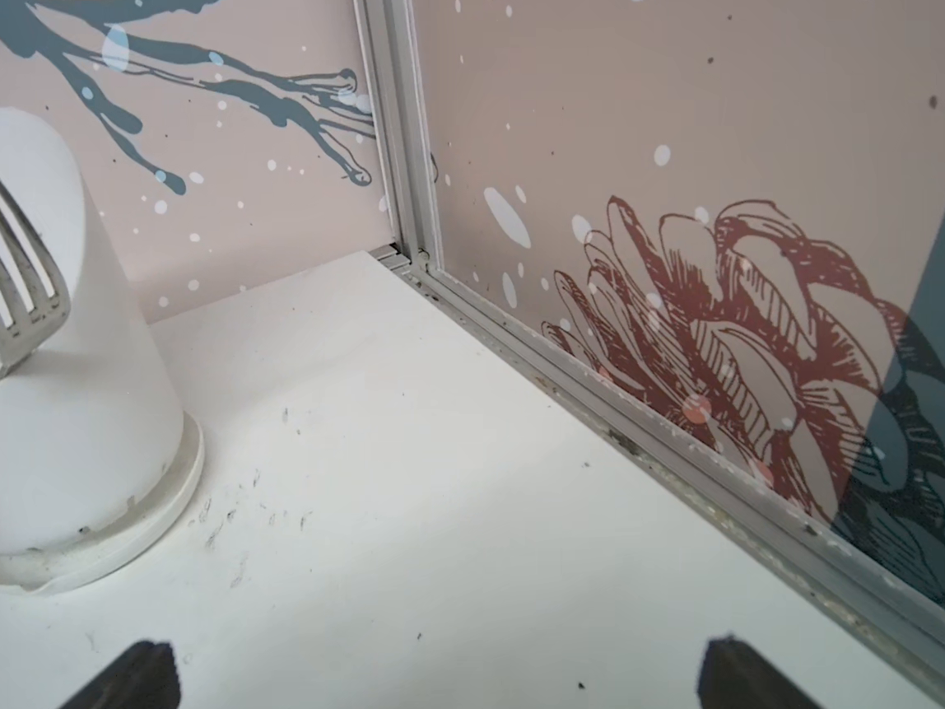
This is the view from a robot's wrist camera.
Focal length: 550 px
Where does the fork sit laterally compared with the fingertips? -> 0.132 meters left
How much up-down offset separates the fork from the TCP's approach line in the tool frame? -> 0.015 meters up
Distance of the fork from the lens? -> ~0.183 meters
